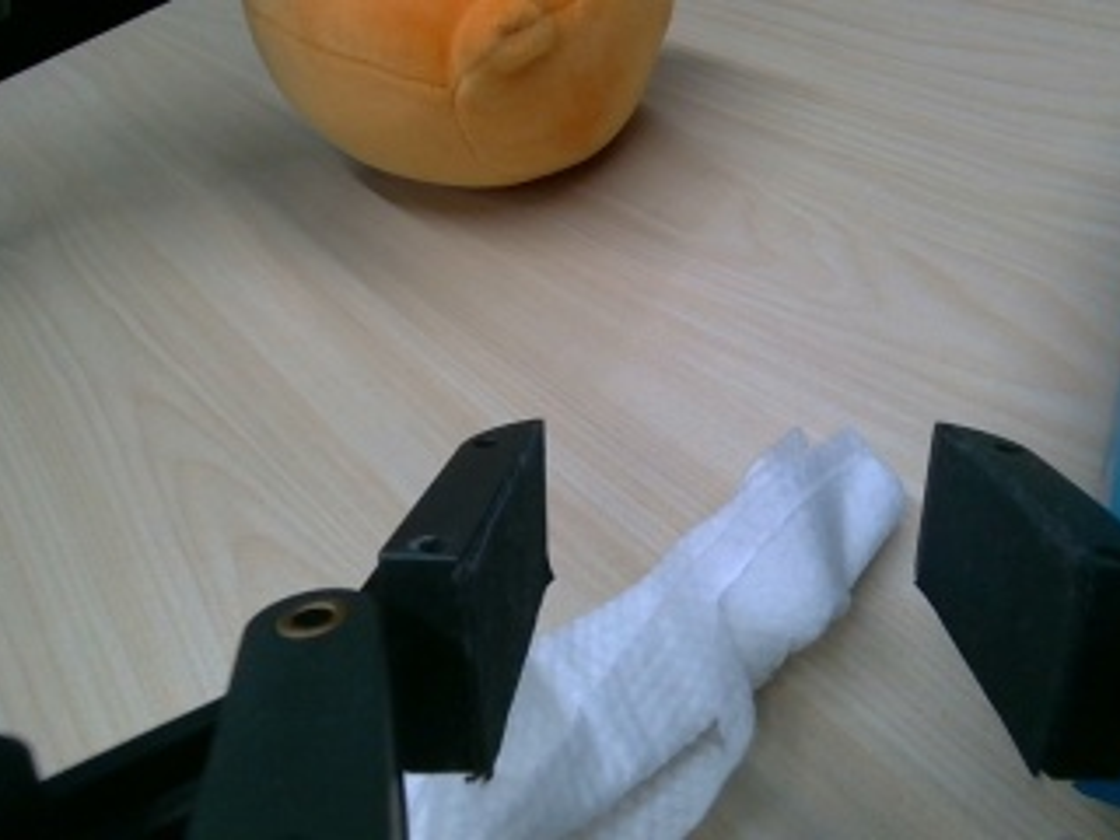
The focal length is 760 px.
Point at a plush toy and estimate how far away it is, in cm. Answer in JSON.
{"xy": [467, 92], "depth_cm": 22.4}
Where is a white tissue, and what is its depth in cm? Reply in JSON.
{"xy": [631, 708], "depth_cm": 14.2}
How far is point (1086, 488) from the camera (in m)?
0.17
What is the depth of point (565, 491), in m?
0.19
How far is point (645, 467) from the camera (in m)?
0.19
